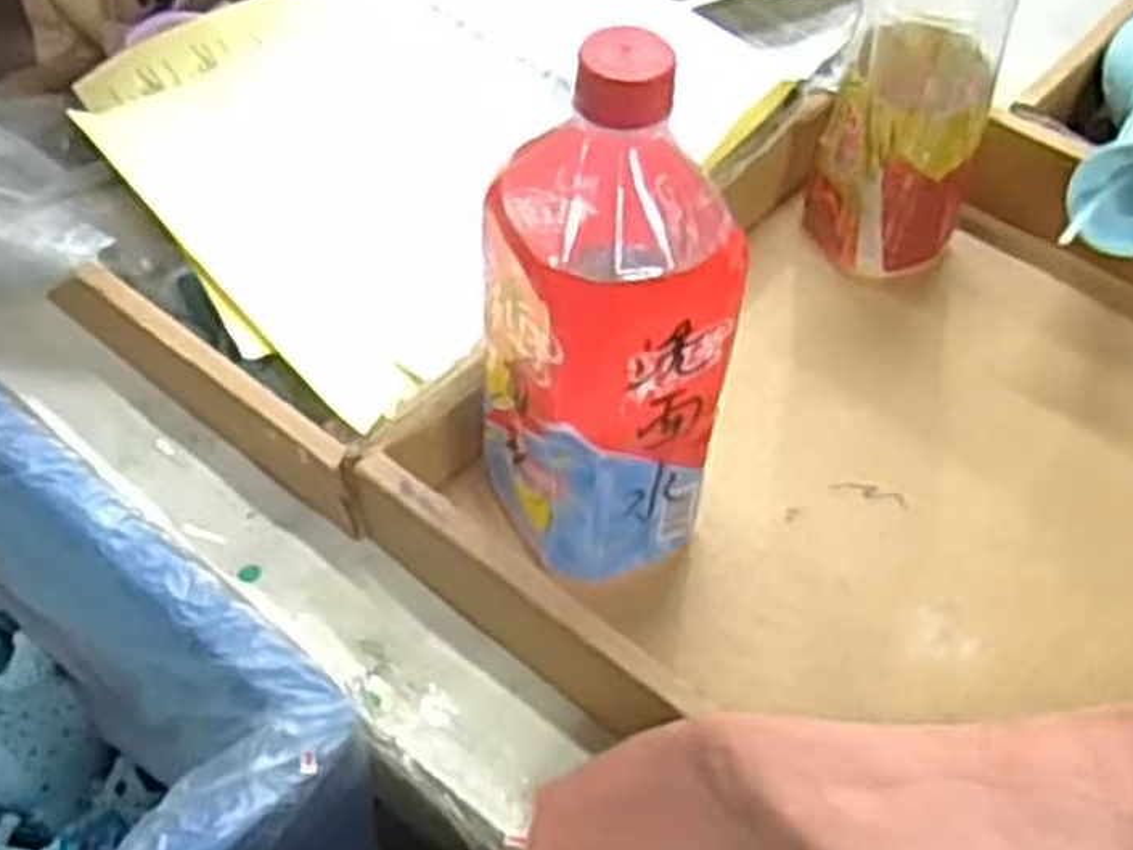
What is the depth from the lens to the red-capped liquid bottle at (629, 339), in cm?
45.9
